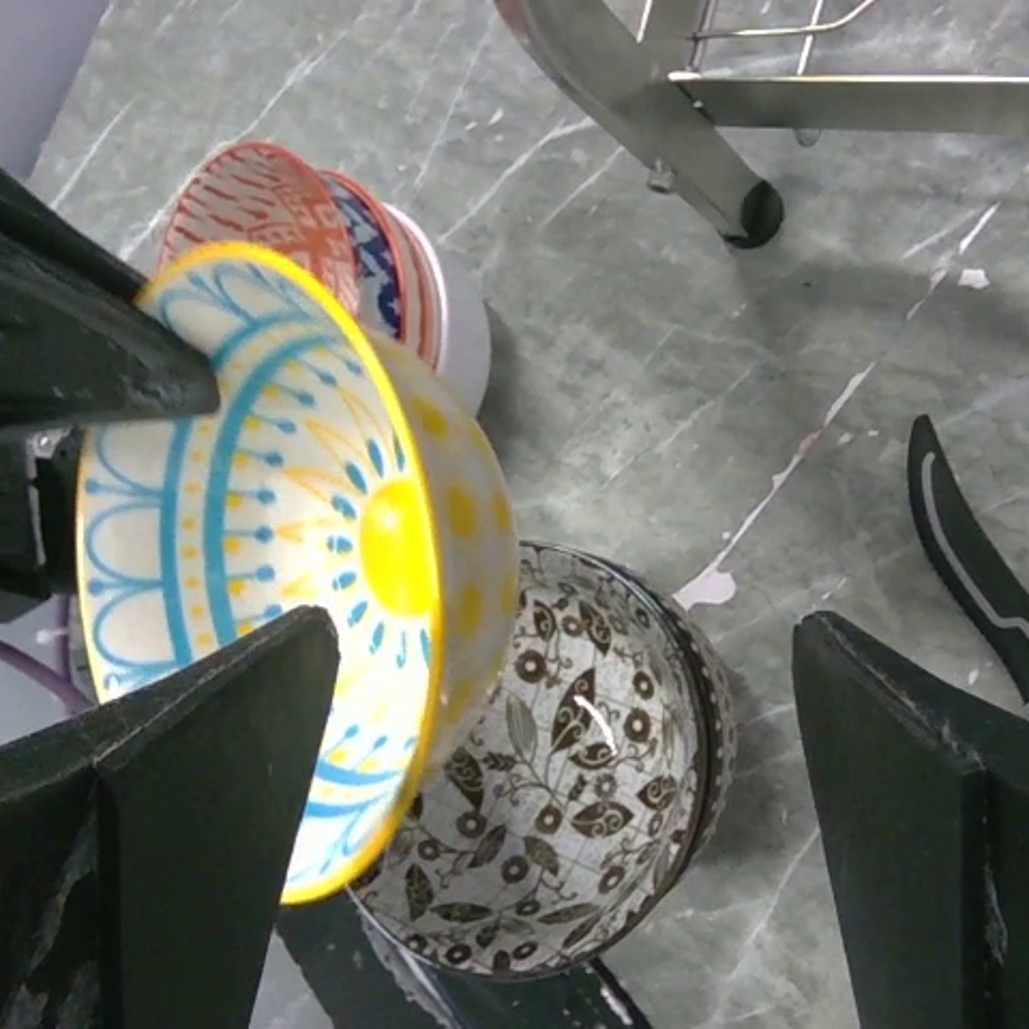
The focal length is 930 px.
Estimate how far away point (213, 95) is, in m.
0.480
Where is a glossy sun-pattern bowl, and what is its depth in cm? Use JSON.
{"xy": [314, 498], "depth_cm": 22.1}
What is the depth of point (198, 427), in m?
0.211
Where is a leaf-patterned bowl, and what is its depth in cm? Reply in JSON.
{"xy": [541, 841], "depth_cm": 29.0}
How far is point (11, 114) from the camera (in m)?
0.563
